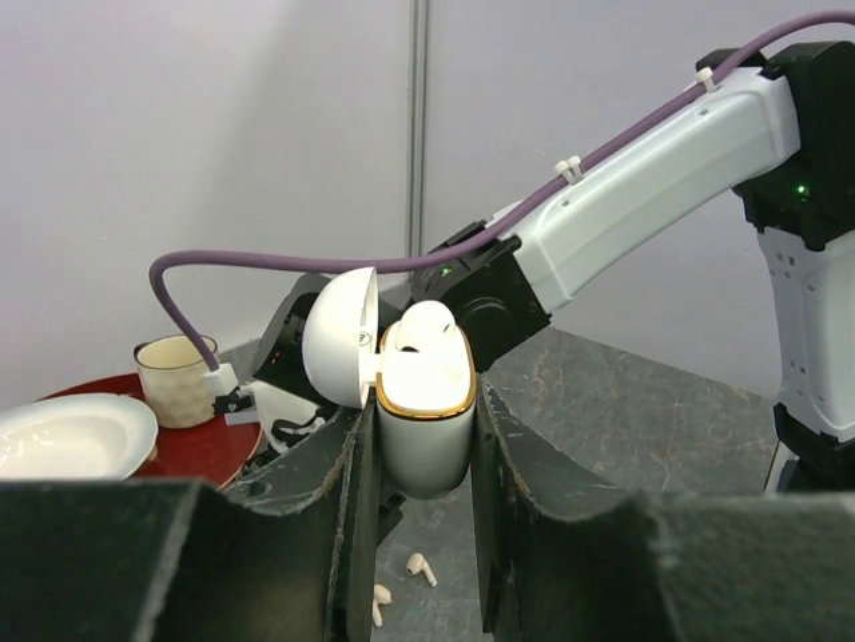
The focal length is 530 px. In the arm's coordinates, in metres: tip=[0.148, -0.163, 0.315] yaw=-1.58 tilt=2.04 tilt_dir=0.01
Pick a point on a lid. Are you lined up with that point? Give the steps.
Lid: pixel (339, 335)
Where the gripper would land if lowered vertically: (429, 389)
Error right in the picture ~ -0.020 m
Error up in the picture ~ -0.027 m, after correcting for the viewing angle (in raw pixels, the point is above the landing spot)
Picture right, in the arm's axes = (cos(yaw), sin(yaw)) = (cos(-1.58), sin(-1.58)) = (-0.009, -1.000)
Picture up, in the arm's axes = (-sin(yaw), cos(yaw)) = (1.000, -0.009)
Move = error right * picture right + error up * picture up = -0.020 * (-0.009, -1.000) + (-0.027) * (1.000, -0.009) = (-0.027, 0.020) m
Target = tip + move = (0.148, -0.163) + (-0.027, 0.020) = (0.121, -0.143) m
Length of the move = sqrt((-0.027)**2 + 0.020**2) = 0.034 m
Lined up (within 0.02 m)? 0.034 >= 0.02, so no
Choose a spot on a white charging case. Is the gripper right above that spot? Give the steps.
White charging case: pixel (425, 388)
Where the gripper would land if lowered vertically: (429, 389)
Error right in the picture ~ -0.001 m
Error up in the picture ~ -0.031 m
Picture right, in the arm's axes = (cos(yaw), sin(yaw)) = (cos(-1.58), sin(-1.58)) = (-0.009, -1.000)
Picture up, in the arm's axes = (-sin(yaw), cos(yaw)) = (1.000, -0.009)
Move = error right * picture right + error up * picture up = -0.001 * (-0.009, -1.000) + (-0.031) * (1.000, -0.009) = (-0.031, 0.001) m
Target = tip + move = (0.148, -0.163) + (-0.031, 0.001) = (0.117, -0.162) m
Length of the move = sqrt((-0.031)**2 + 0.001**2) = 0.031 m
Lined up (within 0.02 m)? 0.031 >= 0.02, so no
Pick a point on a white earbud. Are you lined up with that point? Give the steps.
White earbud: pixel (417, 565)
Where the gripper would land if lowered vertically: (429, 389)
Error right in the picture ~ -0.008 m
Error up in the picture ~ 0.200 m, after correcting for the viewing angle (in raw pixels, the point is below the landing spot)
Picture right, in the arm's axes = (cos(yaw), sin(yaw)) = (cos(-1.58), sin(-1.58)) = (-0.009, -1.000)
Picture up, in the arm's axes = (-sin(yaw), cos(yaw)) = (1.000, -0.009)
Move = error right * picture right + error up * picture up = -0.008 * (-0.009, -1.000) + 0.200 * (1.000, -0.009) = (0.200, 0.006) m
Target = tip + move = (0.148, -0.163) + (0.200, 0.006) = (0.348, -0.157) m
Length of the move = sqrt(0.200**2 + 0.006**2) = 0.200 m
Lined up (within 0.02 m)? 0.200 >= 0.02, so no
